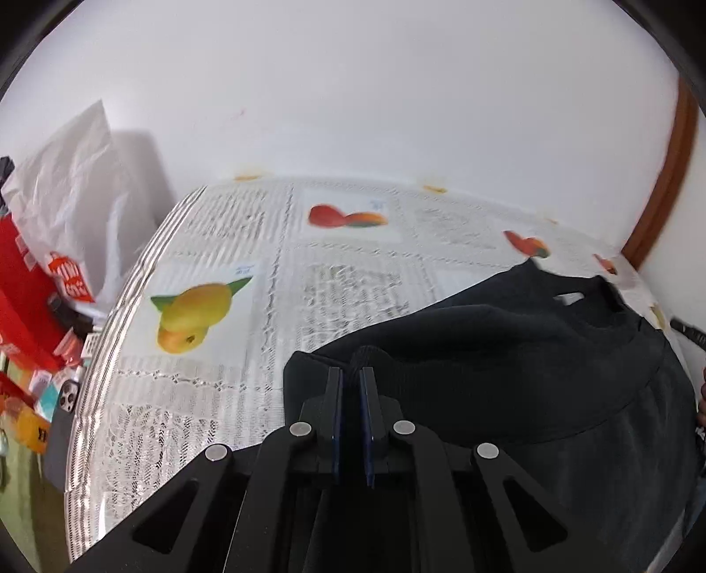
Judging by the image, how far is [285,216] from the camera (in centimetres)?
24.9

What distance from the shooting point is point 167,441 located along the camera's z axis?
0.11 m

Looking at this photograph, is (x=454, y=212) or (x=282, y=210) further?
(x=454, y=212)

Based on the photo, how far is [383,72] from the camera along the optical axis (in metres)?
0.23

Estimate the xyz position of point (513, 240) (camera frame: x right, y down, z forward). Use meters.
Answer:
(0.206, -0.079, 0.287)

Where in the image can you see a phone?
(64, 419)

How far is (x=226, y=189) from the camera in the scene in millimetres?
283

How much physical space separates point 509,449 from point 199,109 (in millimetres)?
435

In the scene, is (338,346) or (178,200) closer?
(338,346)

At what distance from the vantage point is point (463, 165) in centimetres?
31.5

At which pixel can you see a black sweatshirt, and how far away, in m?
[508, 366], 0.147 m

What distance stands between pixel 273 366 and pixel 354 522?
94 mm

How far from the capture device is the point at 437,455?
6.2cm

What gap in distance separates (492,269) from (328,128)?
24.6cm

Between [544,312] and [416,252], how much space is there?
12.4 cm

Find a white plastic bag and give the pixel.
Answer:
(75,176)

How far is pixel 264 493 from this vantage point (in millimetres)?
49

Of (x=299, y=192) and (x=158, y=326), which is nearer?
(x=158, y=326)

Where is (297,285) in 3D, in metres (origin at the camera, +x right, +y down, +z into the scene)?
(-0.036, -0.013, 0.191)

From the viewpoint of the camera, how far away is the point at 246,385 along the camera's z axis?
0.14m
